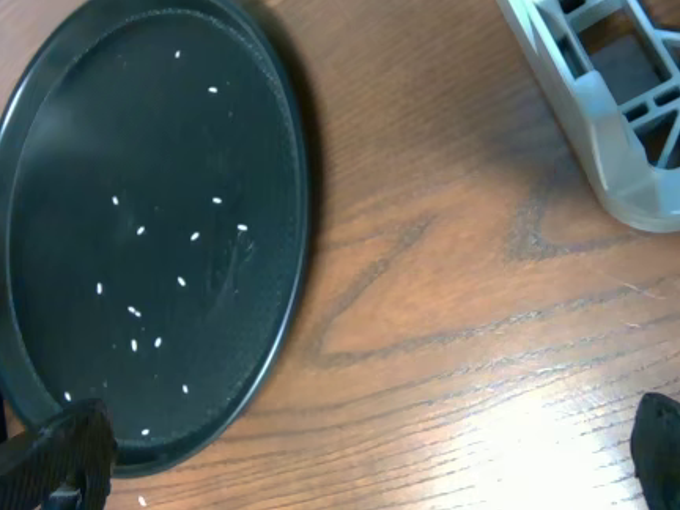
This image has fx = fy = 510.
What's the camera-distance offset of the spot at (x=54, y=153) beyond the spot at (x=263, y=389) in centimeters? Tell me briefly. Just about 13.0 cm.
Is it the case that the spot at (x=16, y=131) lies farther from the camera than the spot at (x=199, y=455)? Yep.
What is the depth value of the spot at (x=432, y=249) in centimeters? Tell me briefly. Roughly 27.2 cm.
